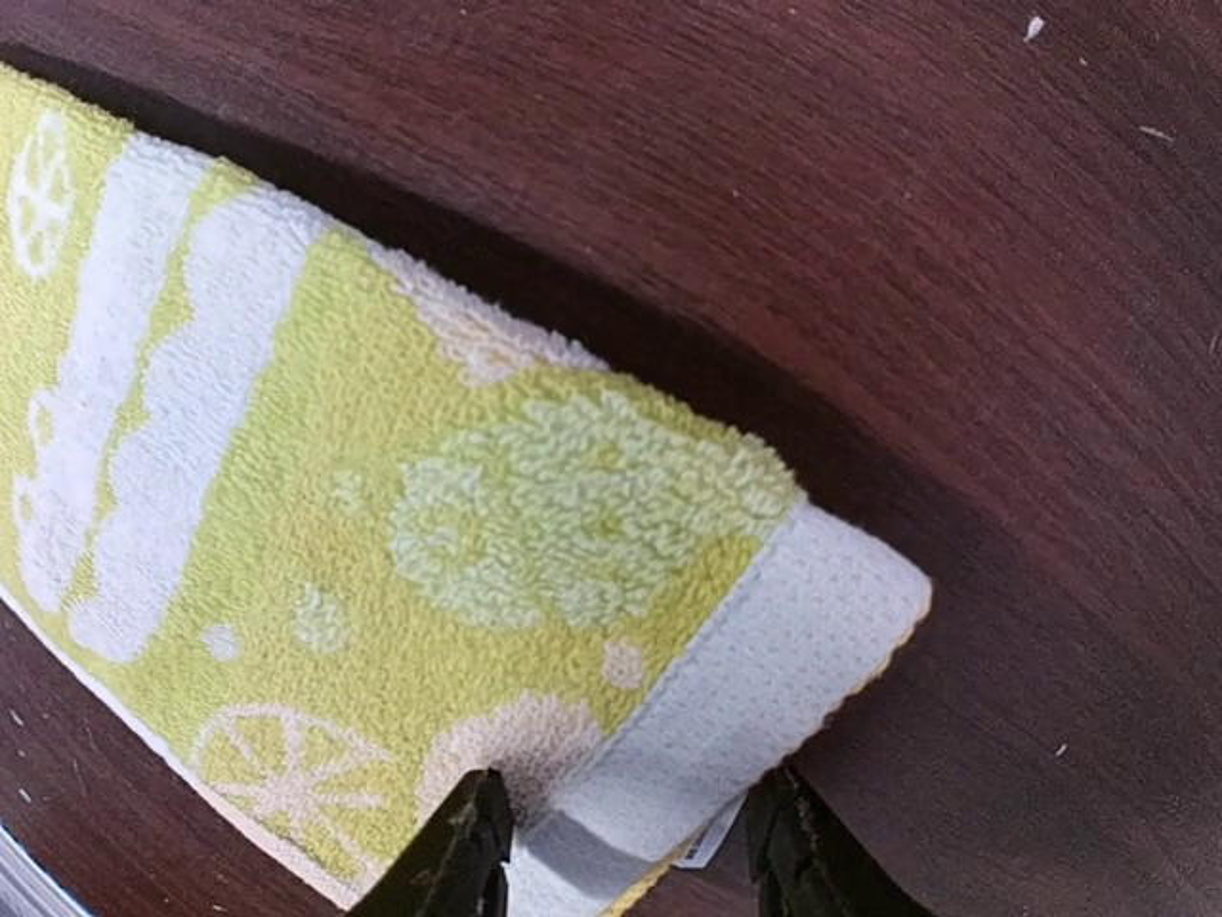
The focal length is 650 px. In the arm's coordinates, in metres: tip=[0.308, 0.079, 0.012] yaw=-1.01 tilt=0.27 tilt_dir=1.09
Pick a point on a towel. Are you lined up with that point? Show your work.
Towel: pixel (350, 530)
Spot straight below the gripper: (630, 801)
Offset right in the picture ~ -0.036 m
Offset up in the picture ~ 0.045 m
Picture right, in the arm's axes = (cos(yaw), sin(yaw)) = (cos(-1.01), sin(-1.01)) = (0.532, -0.847)
Picture up, in the arm's axes = (-sin(yaw), cos(yaw)) = (0.847, 0.532)
Move = offset right * picture right + offset up * picture up = -0.036 * (0.532, -0.847) + 0.045 * (0.847, 0.532) = (0.019, 0.054) m
Target = tip + move = (0.308, 0.079) + (0.019, 0.054) = (0.327, 0.133) m
Length of the move = sqrt(0.019**2 + 0.054**2) = 0.057 m
Lined up (within 0.02 m)? 0.057 >= 0.02, so no
